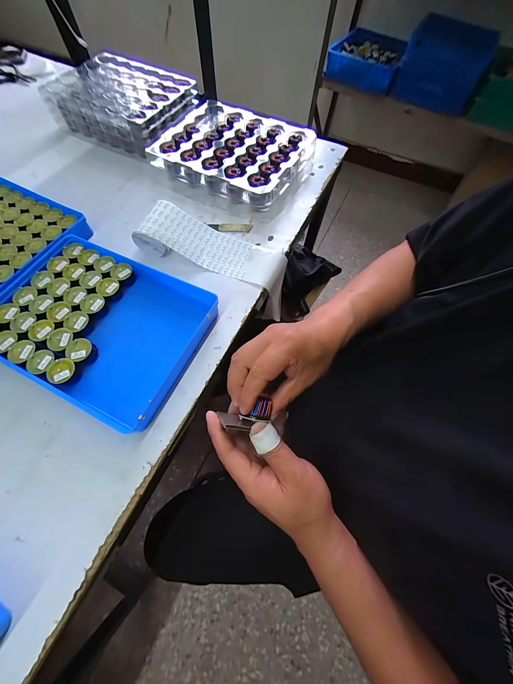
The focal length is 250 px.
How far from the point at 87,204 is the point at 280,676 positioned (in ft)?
4.67

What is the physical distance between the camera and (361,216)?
1.53m

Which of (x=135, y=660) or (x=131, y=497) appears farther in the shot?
(x=135, y=660)

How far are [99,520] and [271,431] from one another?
0.25 m

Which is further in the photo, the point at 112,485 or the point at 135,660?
the point at 135,660

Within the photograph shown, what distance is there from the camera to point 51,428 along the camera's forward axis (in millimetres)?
344

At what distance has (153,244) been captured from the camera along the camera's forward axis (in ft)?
1.46

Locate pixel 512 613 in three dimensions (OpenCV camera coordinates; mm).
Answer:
(154, 162, 154)

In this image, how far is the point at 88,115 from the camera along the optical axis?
22.01 inches

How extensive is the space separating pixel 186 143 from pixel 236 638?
141.1 cm

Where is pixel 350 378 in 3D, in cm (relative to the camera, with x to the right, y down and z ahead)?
(10.9, 4.1, 28.5)

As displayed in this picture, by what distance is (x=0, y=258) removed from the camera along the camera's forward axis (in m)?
0.42

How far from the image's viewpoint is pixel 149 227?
1.405 ft

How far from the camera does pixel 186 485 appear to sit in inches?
39.03

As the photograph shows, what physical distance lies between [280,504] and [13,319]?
45.9cm

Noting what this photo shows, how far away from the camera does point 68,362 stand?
0.35m

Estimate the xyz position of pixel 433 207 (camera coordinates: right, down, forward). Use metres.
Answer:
(1.094, -0.837, 1.495)

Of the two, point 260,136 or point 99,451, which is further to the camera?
point 260,136

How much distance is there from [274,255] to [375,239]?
1.33 m

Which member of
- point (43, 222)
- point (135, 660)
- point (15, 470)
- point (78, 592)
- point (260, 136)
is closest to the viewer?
point (78, 592)

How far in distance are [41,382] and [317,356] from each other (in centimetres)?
36.8

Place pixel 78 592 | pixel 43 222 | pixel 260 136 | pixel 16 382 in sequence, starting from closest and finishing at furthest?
1. pixel 78 592
2. pixel 16 382
3. pixel 43 222
4. pixel 260 136

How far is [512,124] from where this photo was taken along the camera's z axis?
100.4cm
